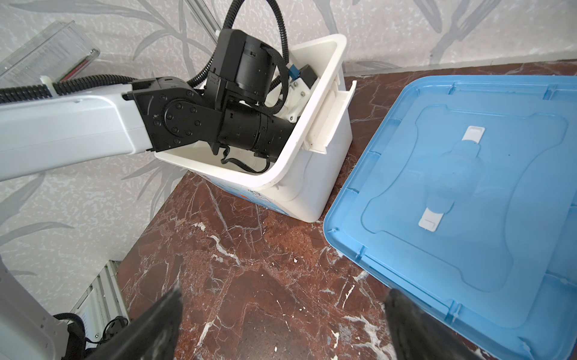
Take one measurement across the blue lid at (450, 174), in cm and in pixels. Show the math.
Physical span ≈ 35.5 cm
Opposite edges: (450, 76), (450, 326)
Span in pixels = 326 - 76 = 250 px
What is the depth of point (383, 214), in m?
0.30
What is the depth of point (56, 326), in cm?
29.5
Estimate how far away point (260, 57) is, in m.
0.22
